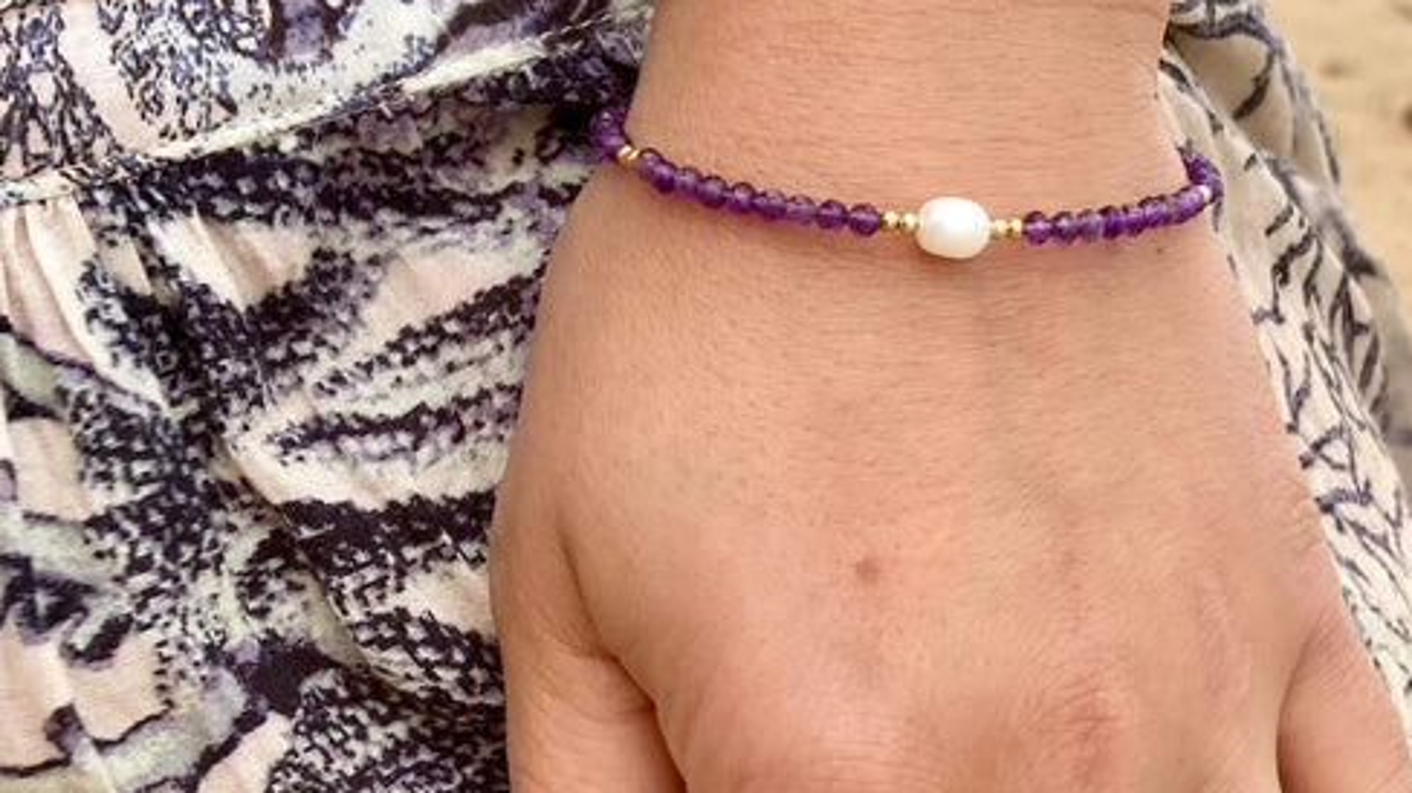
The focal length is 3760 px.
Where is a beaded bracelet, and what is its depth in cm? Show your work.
Pixel: (909, 224)
Endpoints: (597, 143), (1199, 212)
Size in pixels = √((1199 − 597)² + (212 − 143)²) = 606 px
True size ≈ 6.2 cm
Depth = focal length × true size / size in pixels = 3760 × 6.2 / 606 = 38.5 cm
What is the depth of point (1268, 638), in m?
0.39
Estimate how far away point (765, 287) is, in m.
0.39
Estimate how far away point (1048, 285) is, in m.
0.39
